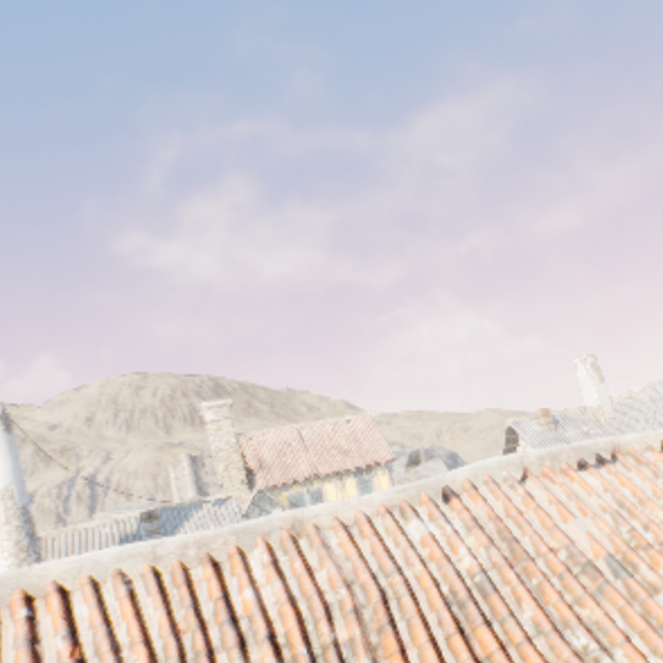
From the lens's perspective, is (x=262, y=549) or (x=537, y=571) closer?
(x=537, y=571)

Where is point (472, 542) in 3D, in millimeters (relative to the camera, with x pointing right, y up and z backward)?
(1040, -1581, -5040)

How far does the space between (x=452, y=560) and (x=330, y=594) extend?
0.90 meters

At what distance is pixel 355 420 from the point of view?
37975 millimetres

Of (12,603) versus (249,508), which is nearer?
(12,603)

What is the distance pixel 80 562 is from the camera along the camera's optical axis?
4.83 m

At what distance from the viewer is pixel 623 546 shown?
488cm

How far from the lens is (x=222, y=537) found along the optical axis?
507cm

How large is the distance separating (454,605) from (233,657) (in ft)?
4.64

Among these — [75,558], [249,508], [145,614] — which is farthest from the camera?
[249,508]

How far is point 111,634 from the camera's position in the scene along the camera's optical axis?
14.3 ft

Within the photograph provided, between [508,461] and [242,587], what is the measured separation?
2.40 m

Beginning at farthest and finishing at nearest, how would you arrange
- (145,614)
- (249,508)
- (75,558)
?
(249,508)
(75,558)
(145,614)

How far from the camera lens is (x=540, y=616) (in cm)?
430

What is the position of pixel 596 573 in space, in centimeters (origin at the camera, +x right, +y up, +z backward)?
(184, -172, -463)

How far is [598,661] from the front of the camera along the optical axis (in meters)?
4.00

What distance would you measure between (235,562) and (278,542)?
354 mm

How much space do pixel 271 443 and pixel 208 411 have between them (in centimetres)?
339

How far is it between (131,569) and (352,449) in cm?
3152

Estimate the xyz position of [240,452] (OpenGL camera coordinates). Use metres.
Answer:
(-4.22, -6.24, -35.82)

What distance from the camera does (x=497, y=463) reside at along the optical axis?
18.9 feet

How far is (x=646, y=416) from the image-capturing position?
30524 millimetres
